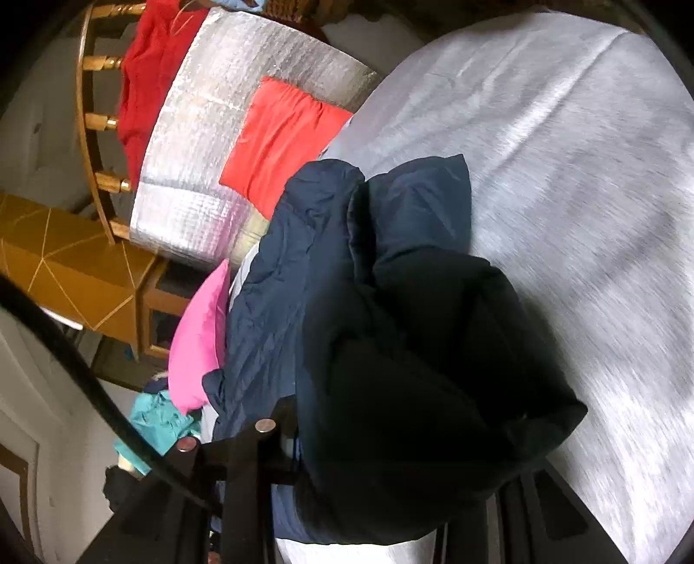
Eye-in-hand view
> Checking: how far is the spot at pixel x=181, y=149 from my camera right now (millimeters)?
691 millimeters
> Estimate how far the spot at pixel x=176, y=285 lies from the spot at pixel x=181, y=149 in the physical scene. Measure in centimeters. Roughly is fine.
56 centimeters
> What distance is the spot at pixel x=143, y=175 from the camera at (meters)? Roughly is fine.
0.69 meters
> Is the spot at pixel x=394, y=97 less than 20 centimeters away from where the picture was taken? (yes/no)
no
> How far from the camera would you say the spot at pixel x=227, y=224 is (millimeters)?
966 millimeters
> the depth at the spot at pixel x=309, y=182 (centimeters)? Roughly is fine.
25 centimeters
